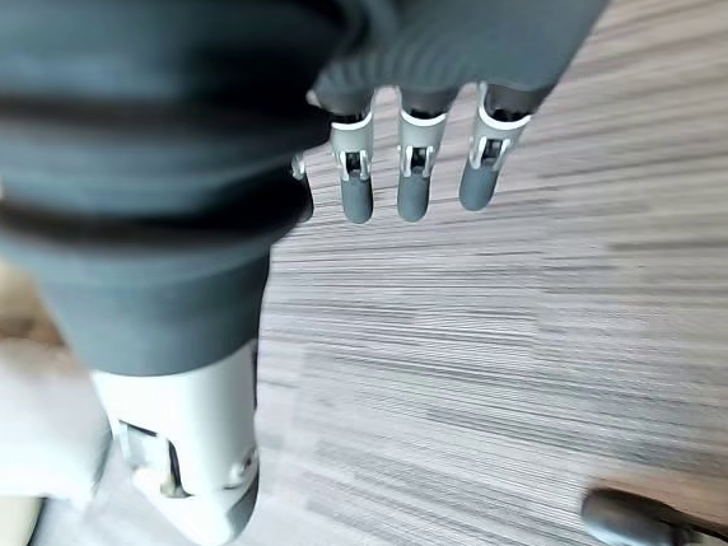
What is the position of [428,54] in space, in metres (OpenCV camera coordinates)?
(0.011, -0.039, 0.075)

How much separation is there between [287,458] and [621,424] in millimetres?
534

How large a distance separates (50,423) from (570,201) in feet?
4.206

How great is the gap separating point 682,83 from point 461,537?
0.714m

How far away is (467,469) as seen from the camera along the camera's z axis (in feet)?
1.925

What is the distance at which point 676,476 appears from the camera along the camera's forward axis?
49.3cm

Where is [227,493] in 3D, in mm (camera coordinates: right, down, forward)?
(-26, 43, 74)

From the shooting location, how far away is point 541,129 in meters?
0.690

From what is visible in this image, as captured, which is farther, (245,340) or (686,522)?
(686,522)

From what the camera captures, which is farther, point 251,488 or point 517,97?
point 517,97

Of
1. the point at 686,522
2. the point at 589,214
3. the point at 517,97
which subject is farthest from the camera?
the point at 589,214

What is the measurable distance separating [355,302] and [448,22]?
69.7 cm

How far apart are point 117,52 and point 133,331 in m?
0.034

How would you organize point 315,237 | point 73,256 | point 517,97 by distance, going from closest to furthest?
point 73,256 < point 517,97 < point 315,237

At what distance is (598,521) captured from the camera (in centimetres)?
50.9

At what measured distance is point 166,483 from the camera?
68 mm

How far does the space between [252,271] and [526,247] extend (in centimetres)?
63.9

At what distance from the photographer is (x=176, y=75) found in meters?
0.045

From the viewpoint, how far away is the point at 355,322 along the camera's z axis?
746 mm

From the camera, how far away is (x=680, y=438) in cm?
50.2

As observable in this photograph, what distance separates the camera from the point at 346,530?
0.643 meters

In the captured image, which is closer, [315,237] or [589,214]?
[589,214]

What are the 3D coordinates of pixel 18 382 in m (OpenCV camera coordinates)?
(-0.873, 0.276, 0.947)
